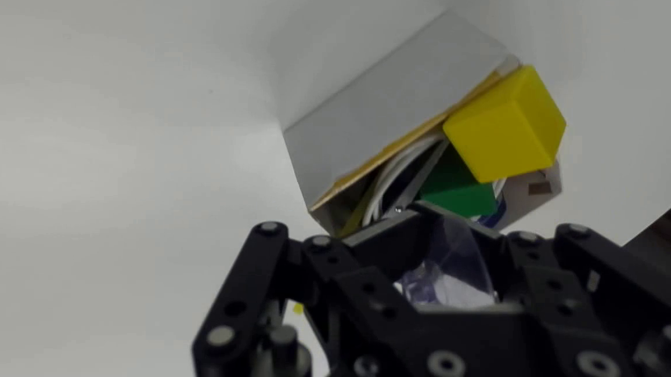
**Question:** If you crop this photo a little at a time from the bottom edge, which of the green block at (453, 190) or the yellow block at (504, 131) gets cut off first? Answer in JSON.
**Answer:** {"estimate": "the green block"}

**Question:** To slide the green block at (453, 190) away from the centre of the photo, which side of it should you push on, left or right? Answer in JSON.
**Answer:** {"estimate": "left"}

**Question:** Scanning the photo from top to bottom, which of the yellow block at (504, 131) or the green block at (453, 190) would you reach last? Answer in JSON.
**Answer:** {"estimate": "the green block"}

